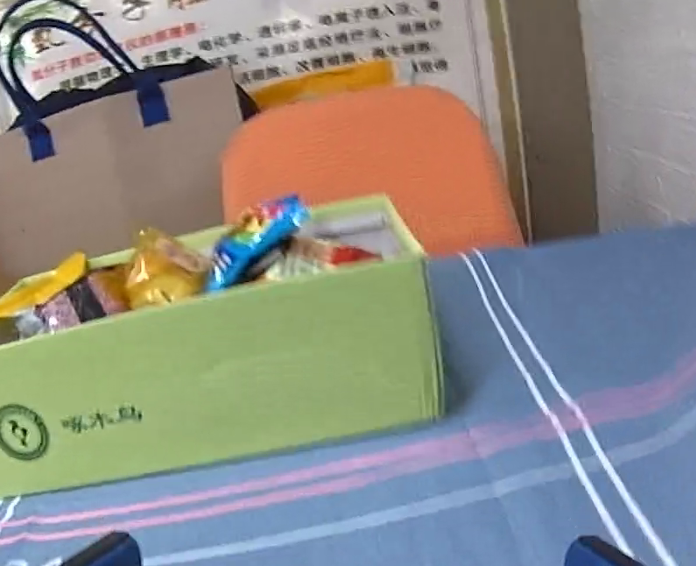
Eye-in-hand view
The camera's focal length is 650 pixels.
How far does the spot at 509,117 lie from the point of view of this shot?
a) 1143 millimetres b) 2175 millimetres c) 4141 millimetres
a
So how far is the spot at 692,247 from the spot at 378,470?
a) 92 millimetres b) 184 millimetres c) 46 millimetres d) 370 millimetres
d
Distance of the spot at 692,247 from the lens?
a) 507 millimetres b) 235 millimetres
a
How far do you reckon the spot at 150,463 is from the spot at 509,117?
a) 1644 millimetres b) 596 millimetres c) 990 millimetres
c
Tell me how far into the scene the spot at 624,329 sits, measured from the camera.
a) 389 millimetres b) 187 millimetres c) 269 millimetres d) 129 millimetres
a
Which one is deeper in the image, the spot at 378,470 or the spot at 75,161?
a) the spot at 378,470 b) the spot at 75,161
b
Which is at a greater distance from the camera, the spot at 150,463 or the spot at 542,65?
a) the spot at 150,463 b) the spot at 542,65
b
